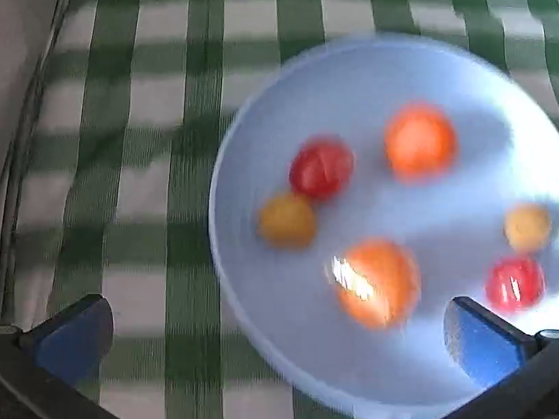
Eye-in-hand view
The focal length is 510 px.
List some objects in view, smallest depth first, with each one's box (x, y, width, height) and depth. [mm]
- orange fruit: [331, 238, 90, 91], 214 mm
- red fruit: [486, 257, 59, 56], 223 mm
- small yellow fruit: [258, 192, 59, 57], 236 mm
- small yellow fruit: [504, 203, 47, 52], 240 mm
- red fruit: [288, 137, 66, 64], 241 mm
- orange fruit: [384, 103, 74, 77], 252 mm

